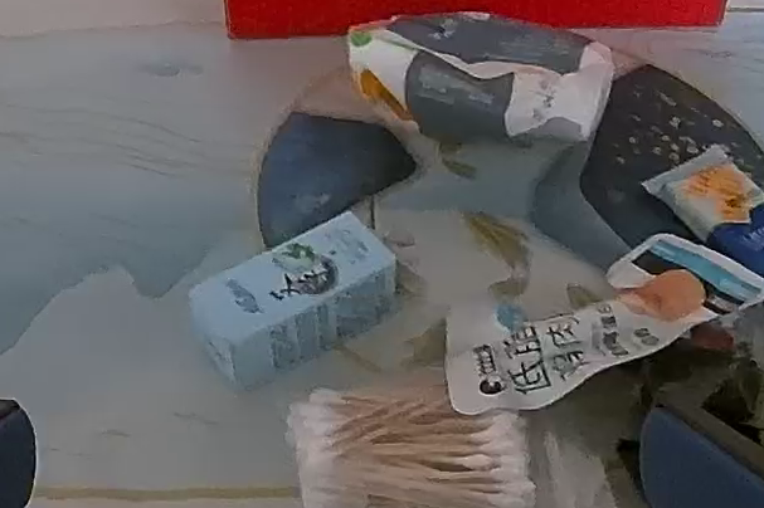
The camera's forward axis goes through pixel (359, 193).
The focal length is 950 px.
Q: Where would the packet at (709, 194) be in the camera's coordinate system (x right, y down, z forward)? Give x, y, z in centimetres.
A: (16.2, 0.4, 39.7)
